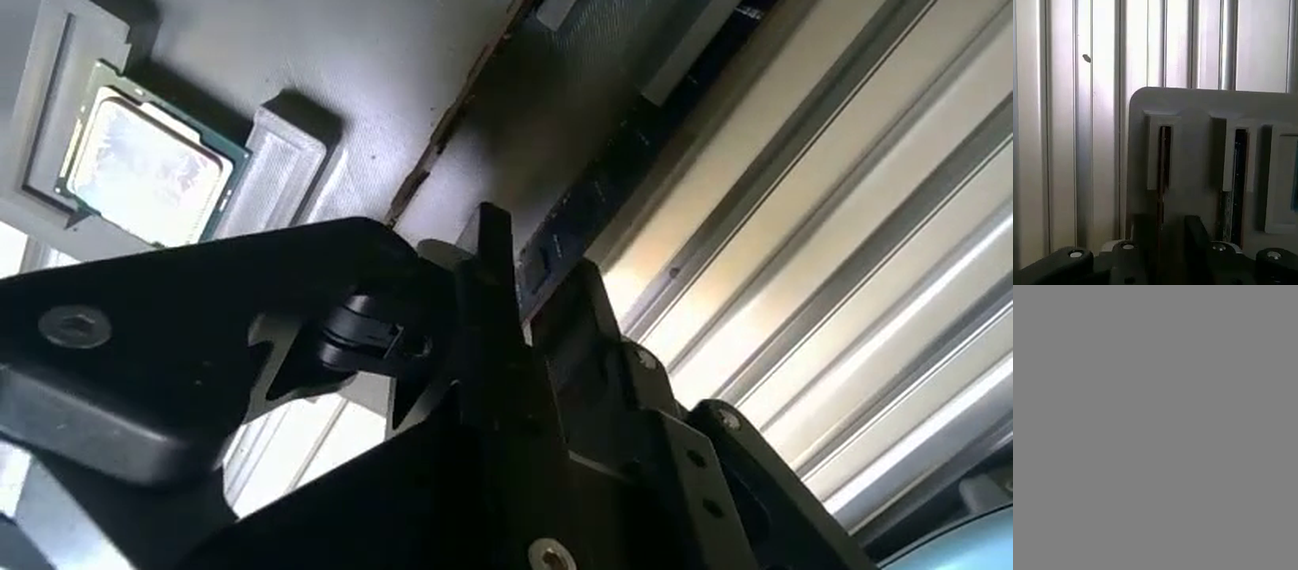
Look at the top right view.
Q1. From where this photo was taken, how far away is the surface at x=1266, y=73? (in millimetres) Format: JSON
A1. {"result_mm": 178}

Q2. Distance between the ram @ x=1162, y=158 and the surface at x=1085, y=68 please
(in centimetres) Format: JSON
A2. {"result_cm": 6.6}

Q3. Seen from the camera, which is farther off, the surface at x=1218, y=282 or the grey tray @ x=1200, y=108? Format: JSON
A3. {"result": "grey tray @ x=1200, y=108"}

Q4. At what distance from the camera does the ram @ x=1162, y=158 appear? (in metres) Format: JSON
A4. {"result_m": 0.148}

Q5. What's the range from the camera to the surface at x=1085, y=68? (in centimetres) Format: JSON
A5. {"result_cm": 16.8}

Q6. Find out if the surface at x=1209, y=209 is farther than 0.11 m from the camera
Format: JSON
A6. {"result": true}

